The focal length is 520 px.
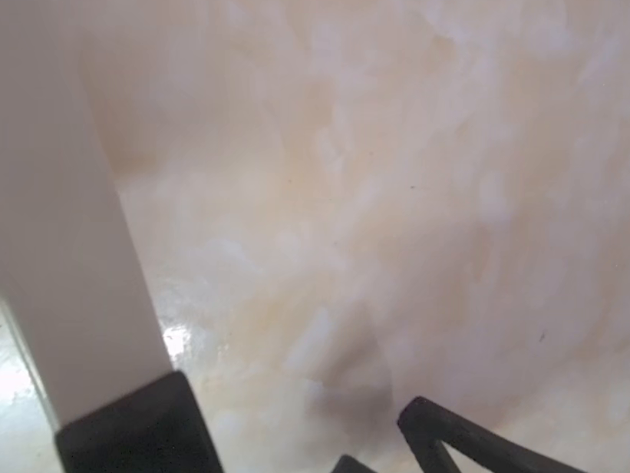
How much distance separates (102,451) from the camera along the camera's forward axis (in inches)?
3.41

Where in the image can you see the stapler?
[12,139]

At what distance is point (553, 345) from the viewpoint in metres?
0.270

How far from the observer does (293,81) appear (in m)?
0.149

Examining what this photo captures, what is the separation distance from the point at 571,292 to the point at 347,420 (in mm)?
123

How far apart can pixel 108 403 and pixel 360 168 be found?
0.356 feet

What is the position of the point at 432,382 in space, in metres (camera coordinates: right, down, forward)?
(0.046, 0.057, 0.228)

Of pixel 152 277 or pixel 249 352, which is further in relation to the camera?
pixel 249 352

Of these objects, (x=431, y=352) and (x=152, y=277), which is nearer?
(x=152, y=277)

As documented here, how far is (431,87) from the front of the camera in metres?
0.178

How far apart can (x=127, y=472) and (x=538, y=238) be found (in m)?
0.196

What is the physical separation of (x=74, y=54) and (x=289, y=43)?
0.059 metres

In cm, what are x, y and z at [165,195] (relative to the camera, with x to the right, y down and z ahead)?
(-4.2, -1.1, 13.7)

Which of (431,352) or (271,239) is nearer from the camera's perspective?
(271,239)

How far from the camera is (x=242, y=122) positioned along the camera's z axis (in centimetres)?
14.4

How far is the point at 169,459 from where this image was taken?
0.092m

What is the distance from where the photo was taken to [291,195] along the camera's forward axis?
6.30 inches

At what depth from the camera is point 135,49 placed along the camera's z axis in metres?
0.121
